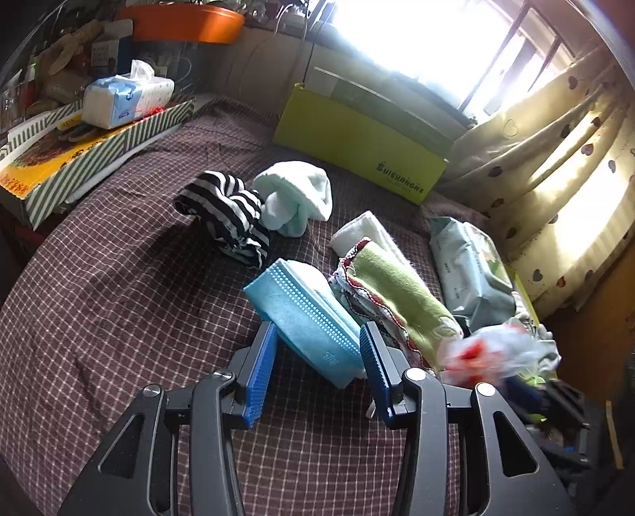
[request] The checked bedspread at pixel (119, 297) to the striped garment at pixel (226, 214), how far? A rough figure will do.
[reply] I'd say 3 inches.
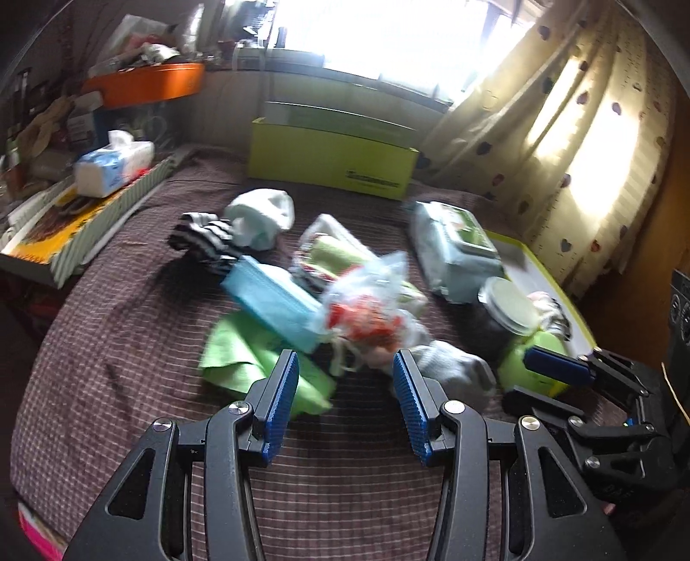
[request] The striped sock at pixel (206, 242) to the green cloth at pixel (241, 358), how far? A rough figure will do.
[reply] I'd say 4 inches.
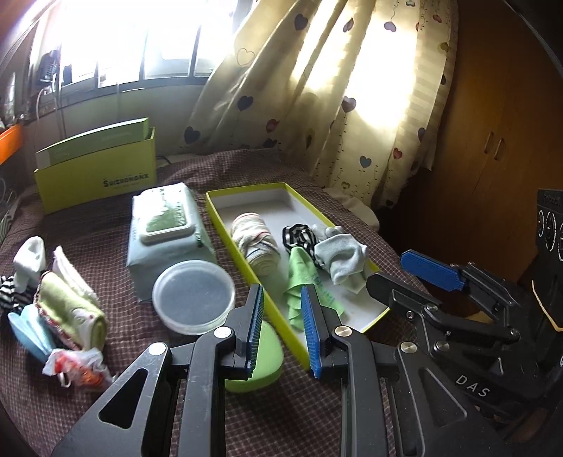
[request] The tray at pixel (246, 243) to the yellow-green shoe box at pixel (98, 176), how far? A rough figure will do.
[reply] I'd say 13 inches.
